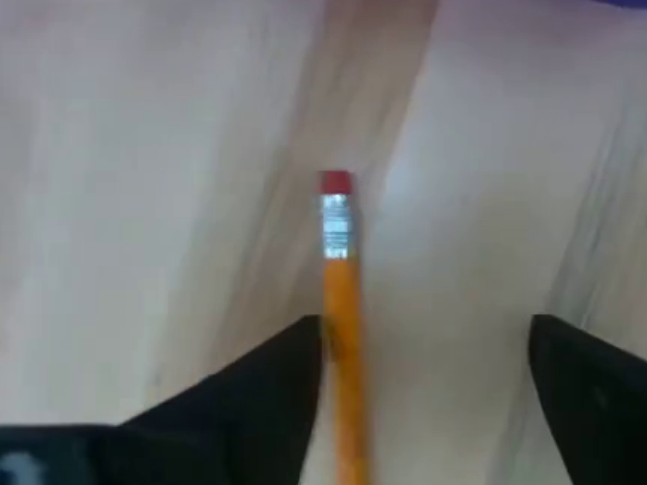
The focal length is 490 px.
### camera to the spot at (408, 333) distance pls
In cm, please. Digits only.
10.9

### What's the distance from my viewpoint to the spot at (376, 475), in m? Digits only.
0.112

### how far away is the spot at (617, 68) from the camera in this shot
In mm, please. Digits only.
95

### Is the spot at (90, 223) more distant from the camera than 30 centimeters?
No.

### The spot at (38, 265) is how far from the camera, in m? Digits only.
0.138

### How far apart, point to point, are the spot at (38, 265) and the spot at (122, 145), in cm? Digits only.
4.0

